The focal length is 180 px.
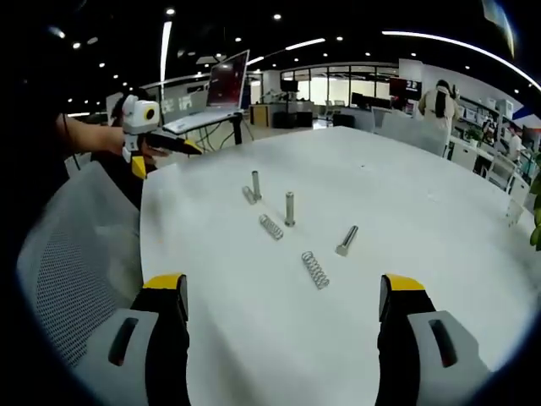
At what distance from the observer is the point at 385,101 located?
388.2 centimetres

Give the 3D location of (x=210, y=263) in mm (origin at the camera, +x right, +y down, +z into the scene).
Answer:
(-92, 87, 221)

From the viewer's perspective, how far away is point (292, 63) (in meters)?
4.926

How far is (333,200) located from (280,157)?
0.288 meters

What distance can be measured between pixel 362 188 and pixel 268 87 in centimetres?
629.2

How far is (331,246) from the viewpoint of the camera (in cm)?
24.1

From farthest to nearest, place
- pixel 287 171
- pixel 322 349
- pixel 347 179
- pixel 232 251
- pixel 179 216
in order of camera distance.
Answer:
1. pixel 287 171
2. pixel 347 179
3. pixel 179 216
4. pixel 232 251
5. pixel 322 349

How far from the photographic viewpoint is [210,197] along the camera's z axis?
37.3 cm

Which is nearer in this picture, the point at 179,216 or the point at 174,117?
the point at 179,216

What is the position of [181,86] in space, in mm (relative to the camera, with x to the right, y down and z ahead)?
(-3054, -3584, 4238)

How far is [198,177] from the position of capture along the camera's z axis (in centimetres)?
47.6

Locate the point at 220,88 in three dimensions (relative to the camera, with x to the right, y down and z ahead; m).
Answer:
(-0.247, -0.478, 0.634)

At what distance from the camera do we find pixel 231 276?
0.671 feet

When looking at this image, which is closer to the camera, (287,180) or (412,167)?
(287,180)

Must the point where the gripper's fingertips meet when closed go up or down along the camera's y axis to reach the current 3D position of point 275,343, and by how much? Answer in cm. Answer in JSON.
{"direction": "down", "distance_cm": 7.7}

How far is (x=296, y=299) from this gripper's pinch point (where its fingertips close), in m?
0.071

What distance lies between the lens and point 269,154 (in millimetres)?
604

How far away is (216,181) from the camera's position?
0.442 meters

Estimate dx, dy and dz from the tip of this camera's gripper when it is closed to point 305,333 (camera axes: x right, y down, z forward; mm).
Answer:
(23, 70, 14)

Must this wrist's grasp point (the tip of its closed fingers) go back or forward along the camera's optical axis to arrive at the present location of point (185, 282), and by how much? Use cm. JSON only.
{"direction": "back", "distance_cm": 3.7}

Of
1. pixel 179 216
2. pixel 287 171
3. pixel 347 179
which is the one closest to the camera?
pixel 179 216

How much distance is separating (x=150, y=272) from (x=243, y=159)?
45.3 cm

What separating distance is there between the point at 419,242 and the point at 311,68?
21.507 feet

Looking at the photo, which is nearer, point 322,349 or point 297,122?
point 322,349

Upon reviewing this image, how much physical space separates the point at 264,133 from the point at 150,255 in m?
4.589

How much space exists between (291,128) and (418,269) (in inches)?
207.30

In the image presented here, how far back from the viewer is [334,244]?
243mm
